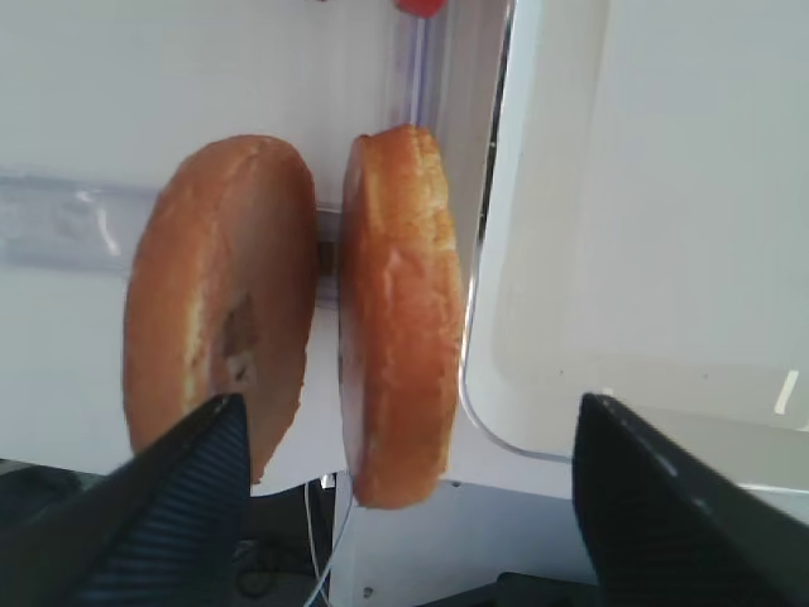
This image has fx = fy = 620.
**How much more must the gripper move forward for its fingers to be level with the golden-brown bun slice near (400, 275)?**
Approx. 0.009 m.

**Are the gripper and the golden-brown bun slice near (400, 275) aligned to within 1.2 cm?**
No

